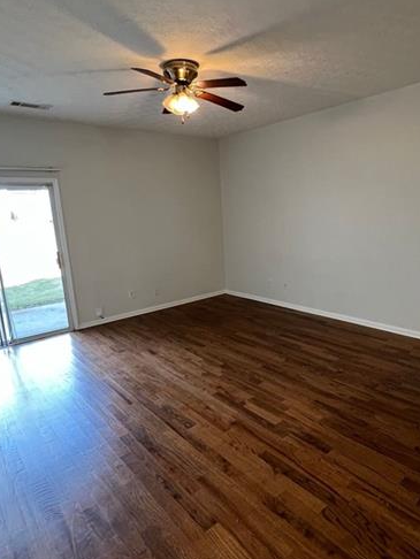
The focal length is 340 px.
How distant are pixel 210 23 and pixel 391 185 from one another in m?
2.60

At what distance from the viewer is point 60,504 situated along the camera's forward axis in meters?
1.87

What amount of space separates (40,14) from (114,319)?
374 centimetres

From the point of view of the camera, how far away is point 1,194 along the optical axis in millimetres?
4205

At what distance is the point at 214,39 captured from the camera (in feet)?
7.81

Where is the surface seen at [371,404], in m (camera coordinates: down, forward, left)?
(0.98, 2.53, -1.26)

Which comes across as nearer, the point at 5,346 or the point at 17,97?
the point at 17,97

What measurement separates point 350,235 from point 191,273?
2730 mm

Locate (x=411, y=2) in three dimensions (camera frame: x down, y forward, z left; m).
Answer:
(-1.61, 1.97, -1.19)

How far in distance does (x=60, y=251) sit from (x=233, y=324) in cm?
249

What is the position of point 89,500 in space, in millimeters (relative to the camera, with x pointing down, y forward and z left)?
(1228, 1871, 659)

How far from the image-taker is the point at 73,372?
3486 mm

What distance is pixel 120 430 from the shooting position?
2470 millimetres

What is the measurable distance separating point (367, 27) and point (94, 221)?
3.79 m

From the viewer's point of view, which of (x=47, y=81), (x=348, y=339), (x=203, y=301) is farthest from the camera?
(x=203, y=301)

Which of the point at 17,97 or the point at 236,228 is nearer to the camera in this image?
the point at 17,97

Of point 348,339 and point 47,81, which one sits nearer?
point 47,81

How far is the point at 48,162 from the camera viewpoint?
441cm

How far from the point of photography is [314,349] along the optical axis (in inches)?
142

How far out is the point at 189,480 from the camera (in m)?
1.94

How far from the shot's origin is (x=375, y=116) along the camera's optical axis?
3738 millimetres

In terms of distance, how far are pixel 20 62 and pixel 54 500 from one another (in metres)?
3.03

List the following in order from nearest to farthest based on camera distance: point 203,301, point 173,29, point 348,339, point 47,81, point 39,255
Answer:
point 173,29
point 47,81
point 348,339
point 39,255
point 203,301
